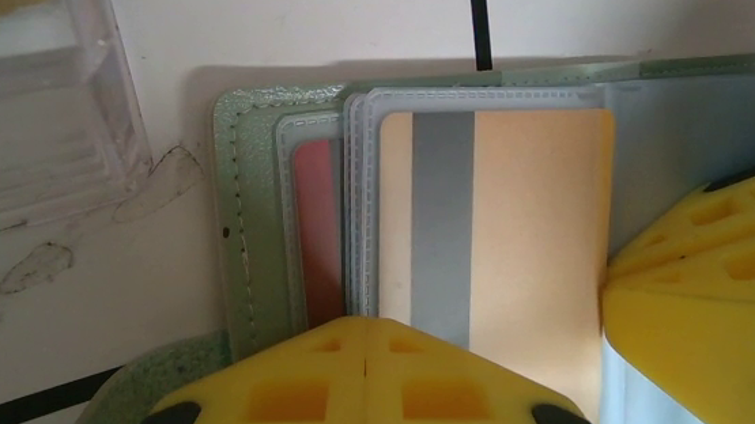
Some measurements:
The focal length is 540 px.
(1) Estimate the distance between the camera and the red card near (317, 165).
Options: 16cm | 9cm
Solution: 9cm
